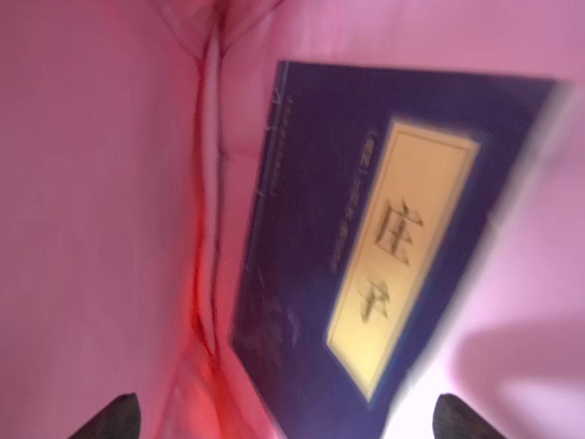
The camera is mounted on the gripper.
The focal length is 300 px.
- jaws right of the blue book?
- no
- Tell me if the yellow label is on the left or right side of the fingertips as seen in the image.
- right
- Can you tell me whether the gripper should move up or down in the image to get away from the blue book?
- down
